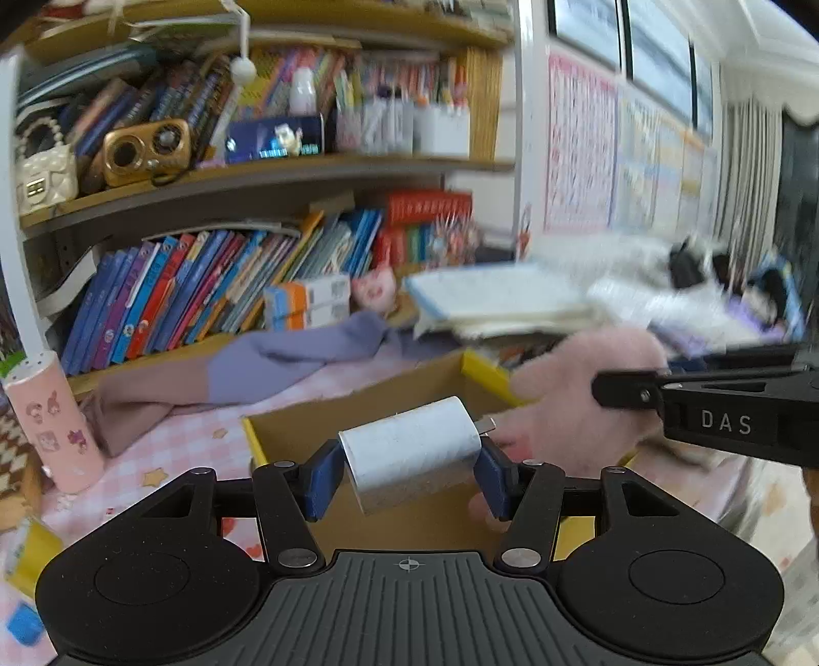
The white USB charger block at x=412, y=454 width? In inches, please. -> 1.2 in or so.
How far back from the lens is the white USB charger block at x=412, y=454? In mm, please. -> Roughly 128 mm.
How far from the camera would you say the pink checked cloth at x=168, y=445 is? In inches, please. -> Depth: 16.4 in.
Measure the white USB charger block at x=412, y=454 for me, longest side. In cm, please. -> Probably 4.7 cm.
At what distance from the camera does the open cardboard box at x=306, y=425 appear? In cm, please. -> About 32.5 cm from the camera.
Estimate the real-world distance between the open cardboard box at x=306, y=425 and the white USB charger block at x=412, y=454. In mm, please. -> My estimate is 219 mm.
